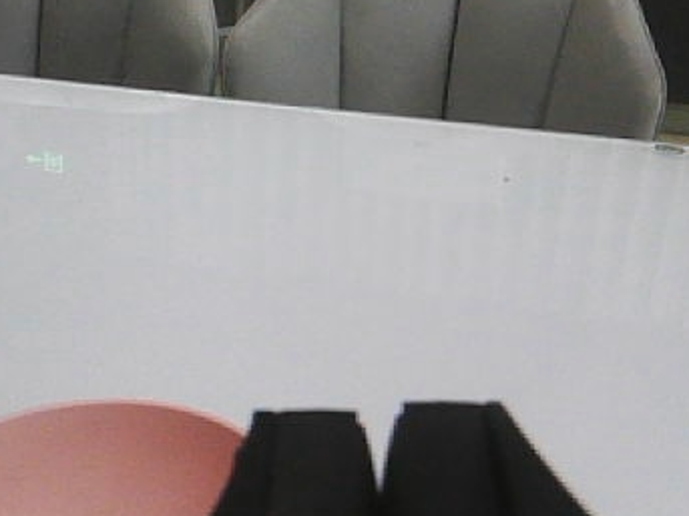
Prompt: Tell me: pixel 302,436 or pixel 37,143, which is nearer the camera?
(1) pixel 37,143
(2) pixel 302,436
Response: 2

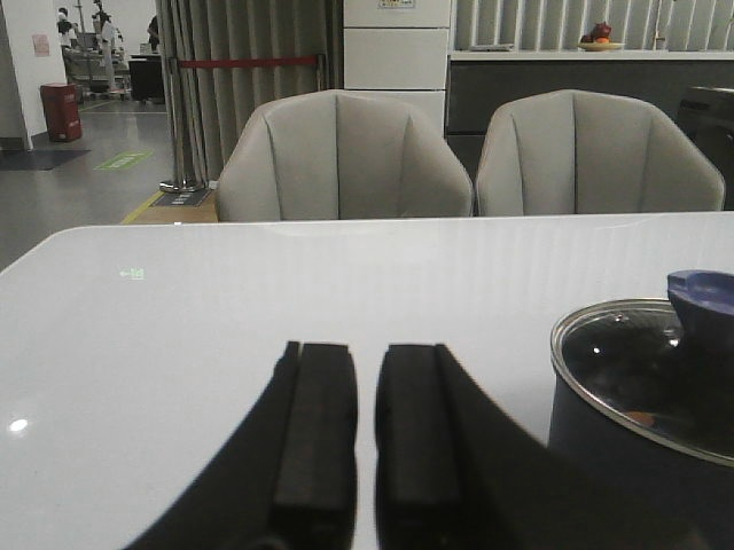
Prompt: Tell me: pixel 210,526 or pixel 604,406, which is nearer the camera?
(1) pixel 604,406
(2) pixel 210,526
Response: 2

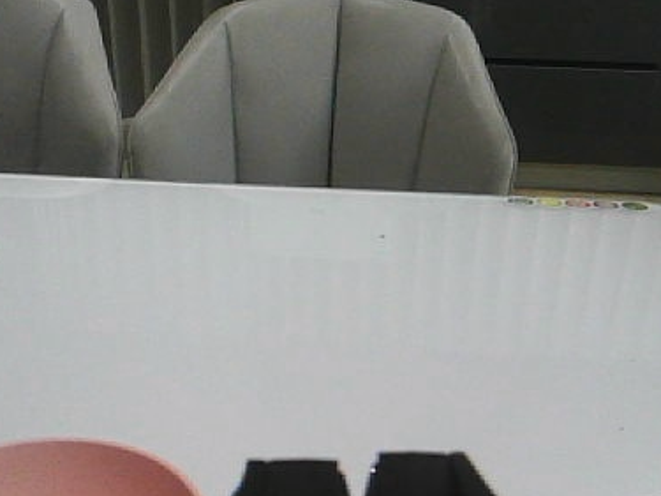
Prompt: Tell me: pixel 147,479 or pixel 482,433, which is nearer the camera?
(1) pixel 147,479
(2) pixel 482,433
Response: 1

